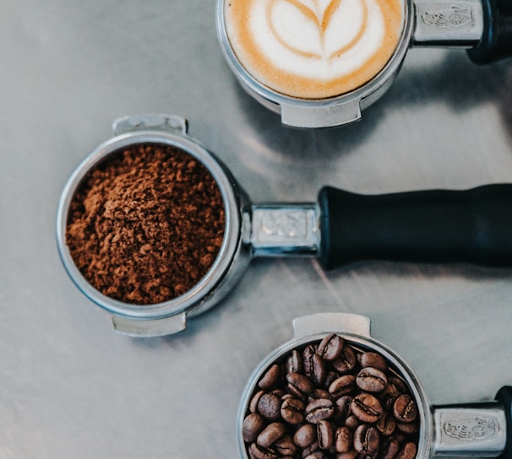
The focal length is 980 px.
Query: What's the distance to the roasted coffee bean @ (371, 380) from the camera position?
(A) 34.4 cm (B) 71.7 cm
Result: A
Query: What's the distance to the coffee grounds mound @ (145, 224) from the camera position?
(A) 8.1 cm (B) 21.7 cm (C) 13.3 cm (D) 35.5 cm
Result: D
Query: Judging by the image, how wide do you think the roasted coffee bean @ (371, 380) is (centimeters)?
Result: 0.9 cm
